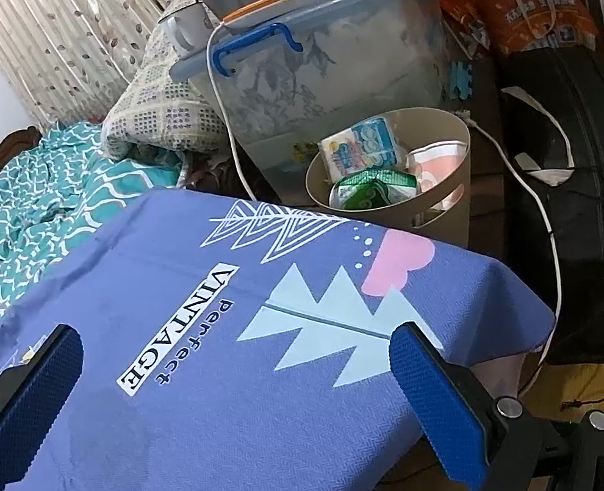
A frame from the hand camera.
1. Quick one: depth of the point at (154, 296)?
(a) 70.9 centimeters
(b) 24.7 centimeters
(c) 41.8 centimeters
(d) 14.6 centimeters
c
2. So which is further, the point at (233, 60) or the point at (447, 263)?
(a) the point at (447, 263)
(b) the point at (233, 60)
b
3. Which one is more in the foreground, the point at (100, 315) or the point at (396, 283)?
(a) the point at (100, 315)
(b) the point at (396, 283)
b
4. Does the point at (168, 457) sit beyond the 10 centimeters mark from the camera?
(a) Yes
(b) No
a
5. How far is the point at (147, 158) from where the picture was taken?
(a) 161.8 centimeters
(b) 91.3 centimeters
b
